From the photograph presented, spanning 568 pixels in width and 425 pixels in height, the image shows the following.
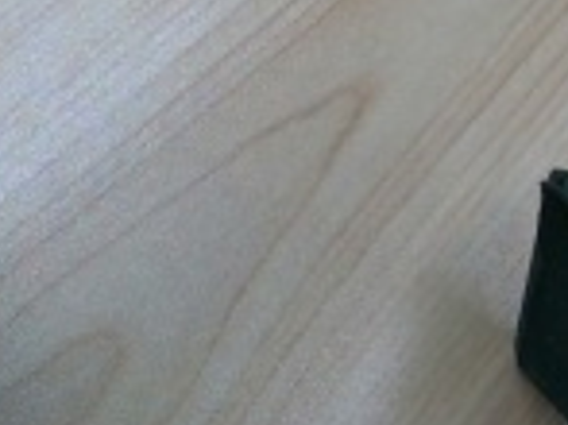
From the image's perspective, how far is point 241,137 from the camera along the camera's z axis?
0.381 feet

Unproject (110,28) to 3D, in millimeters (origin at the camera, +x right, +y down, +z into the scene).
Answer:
(-25, -27, 121)

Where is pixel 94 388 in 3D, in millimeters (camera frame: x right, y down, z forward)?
(-23, 21, 98)

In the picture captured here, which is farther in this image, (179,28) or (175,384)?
(179,28)

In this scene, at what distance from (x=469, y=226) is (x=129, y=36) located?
5.4cm

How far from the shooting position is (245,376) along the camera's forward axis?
102mm

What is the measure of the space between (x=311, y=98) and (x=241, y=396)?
4.4cm

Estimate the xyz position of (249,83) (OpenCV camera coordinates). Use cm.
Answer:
(-0.5, -1.8, 12.0)

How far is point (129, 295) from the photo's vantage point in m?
0.10

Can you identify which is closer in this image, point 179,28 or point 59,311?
point 59,311

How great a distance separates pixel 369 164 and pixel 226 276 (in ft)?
0.09

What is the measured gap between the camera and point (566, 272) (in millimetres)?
91

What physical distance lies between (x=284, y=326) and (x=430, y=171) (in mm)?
31

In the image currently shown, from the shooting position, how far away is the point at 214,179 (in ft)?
0.37

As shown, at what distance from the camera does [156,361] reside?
0.330ft

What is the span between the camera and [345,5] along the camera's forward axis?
129 mm

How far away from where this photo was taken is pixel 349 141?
0.12 meters

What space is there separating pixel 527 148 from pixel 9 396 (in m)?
0.08

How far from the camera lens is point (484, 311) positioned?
0.11 metres

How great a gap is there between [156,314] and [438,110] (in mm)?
50
